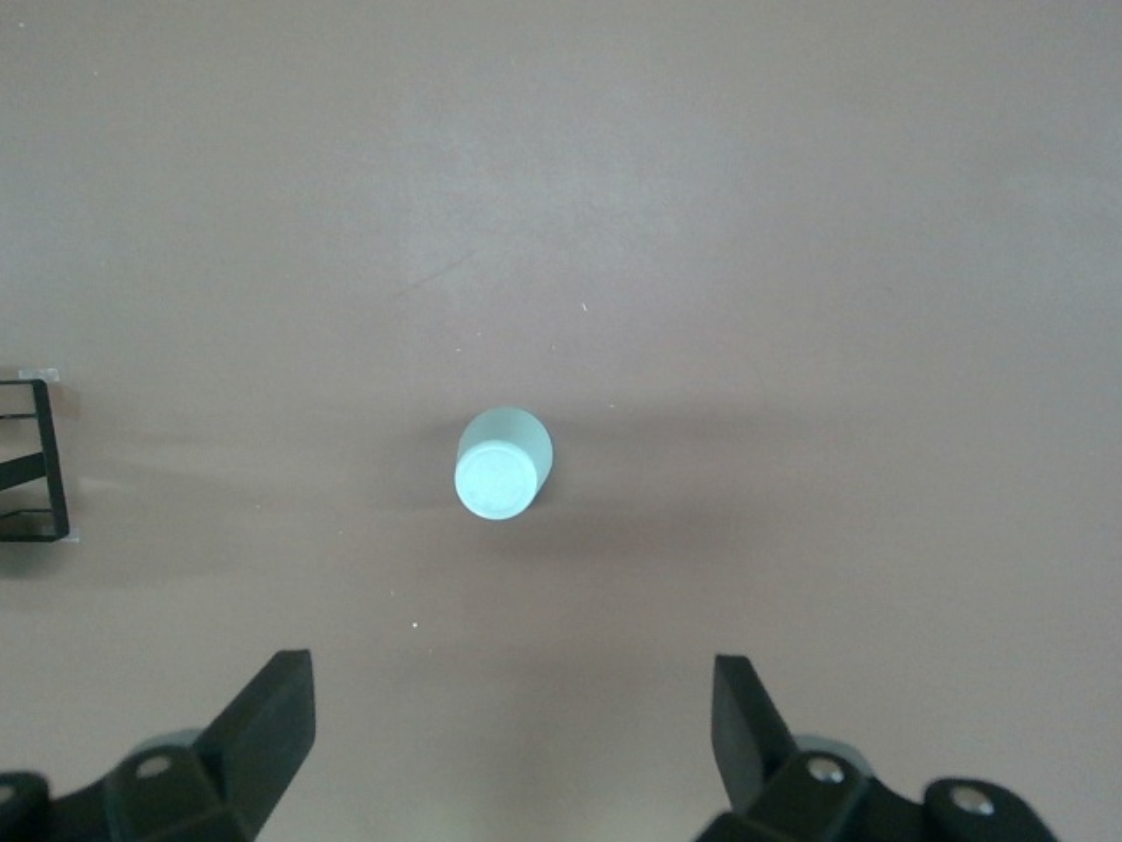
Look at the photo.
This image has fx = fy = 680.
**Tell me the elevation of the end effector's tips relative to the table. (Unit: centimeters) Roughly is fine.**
About 38cm

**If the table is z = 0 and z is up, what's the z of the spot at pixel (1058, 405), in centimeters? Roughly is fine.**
About 0cm

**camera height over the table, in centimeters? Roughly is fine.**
About 53cm

